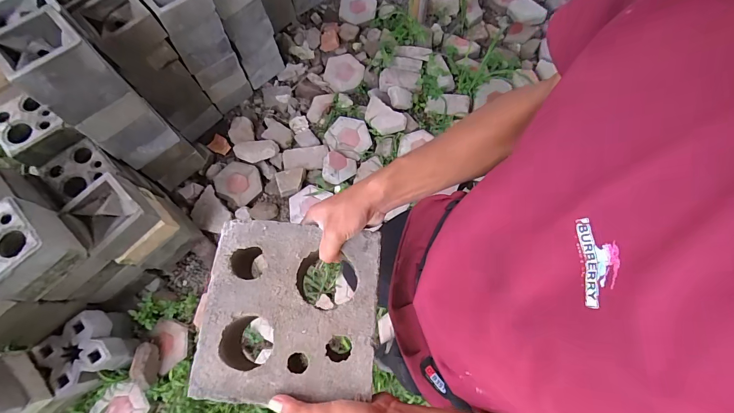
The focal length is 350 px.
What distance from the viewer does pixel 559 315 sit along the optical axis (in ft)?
0.690

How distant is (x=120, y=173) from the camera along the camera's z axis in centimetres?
120.5

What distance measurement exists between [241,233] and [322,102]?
1.382m

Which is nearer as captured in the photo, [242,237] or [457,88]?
[242,237]

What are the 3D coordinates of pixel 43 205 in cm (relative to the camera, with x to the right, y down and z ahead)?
(-102.0, -0.2, 110.2)

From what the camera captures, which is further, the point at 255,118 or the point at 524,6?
the point at 524,6

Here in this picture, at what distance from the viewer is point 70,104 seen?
1003mm

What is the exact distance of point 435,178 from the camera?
425 millimetres

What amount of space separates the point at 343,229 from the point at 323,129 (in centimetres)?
132.6

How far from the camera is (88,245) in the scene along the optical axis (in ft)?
3.594

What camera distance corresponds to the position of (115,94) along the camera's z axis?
1.087 metres

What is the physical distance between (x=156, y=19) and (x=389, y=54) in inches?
39.73

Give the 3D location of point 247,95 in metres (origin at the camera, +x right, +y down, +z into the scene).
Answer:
(-0.581, -0.542, 1.701)

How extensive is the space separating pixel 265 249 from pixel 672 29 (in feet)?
1.306

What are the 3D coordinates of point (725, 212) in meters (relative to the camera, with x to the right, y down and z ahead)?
(0.140, 0.002, 0.137)

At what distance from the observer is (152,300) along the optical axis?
1.359m

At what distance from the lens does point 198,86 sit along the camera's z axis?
144.6 centimetres

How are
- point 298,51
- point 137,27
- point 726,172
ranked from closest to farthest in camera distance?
point 726,172 → point 137,27 → point 298,51

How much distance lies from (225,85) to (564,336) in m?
1.647

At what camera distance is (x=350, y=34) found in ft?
6.020

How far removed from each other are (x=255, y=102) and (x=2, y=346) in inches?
51.14

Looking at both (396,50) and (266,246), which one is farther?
(396,50)

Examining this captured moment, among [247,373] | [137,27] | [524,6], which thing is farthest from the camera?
[524,6]
